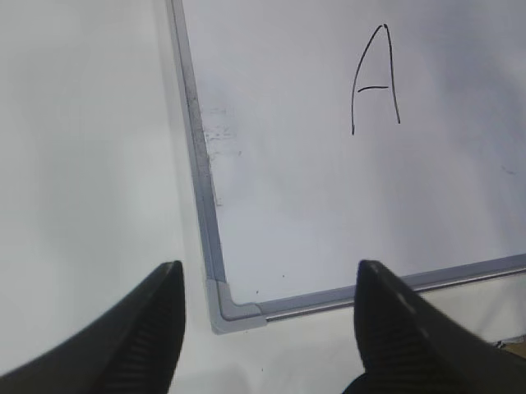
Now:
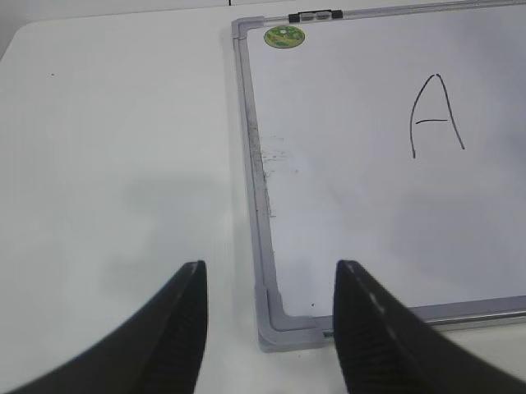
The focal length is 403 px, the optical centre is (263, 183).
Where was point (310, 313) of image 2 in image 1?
[254, 300]
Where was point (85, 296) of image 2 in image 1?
[46, 296]
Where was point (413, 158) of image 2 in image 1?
[352, 134]
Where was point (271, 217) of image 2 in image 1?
[218, 206]
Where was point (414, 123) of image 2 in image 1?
[356, 91]
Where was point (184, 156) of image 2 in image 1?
[122, 132]
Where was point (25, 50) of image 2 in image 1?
out of view
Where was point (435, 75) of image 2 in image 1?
[382, 26]
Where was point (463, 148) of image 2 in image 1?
[398, 121]
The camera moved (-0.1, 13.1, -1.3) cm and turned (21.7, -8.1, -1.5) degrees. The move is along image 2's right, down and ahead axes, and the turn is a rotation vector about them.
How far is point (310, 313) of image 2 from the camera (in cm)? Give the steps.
Same point in image 1: (254, 300)
Lens distortion: small
With the camera's turn undone = (254, 300) rotated by (-21.7, 8.1, 1.5) degrees = (310, 499)
Parallax in y = 499 - 313 = 186 px
Pixels from centre = 499 - 183 = 316 px
Depth = (focal length * move down - pixels from centre * move ahead) / parallax = (403 * 13.1 - 316 * (-1.3)) / 186 = (5279.3 - (-410.8)) / 186 = 5690.1 / 186 = 30.6 cm
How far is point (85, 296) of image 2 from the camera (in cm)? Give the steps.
Same point in image 1: (46, 296)
Lens distortion: small
With the camera's turn undone = (46, 296) rotated by (-21.7, 8.1, 1.5) degrees = (76, 468)
Parallax in y = 468 - 296 = 172 px
Pixels from centre = 468 - 183 = 285 px
Depth = (focal length * move down - pixels from centre * move ahead) / parallax = (403 * 13.1 - 285 * (-1.3)) / 172 = (5279.3 - (-370.5)) / 172 = 5649.8 / 172 = 32.8 cm
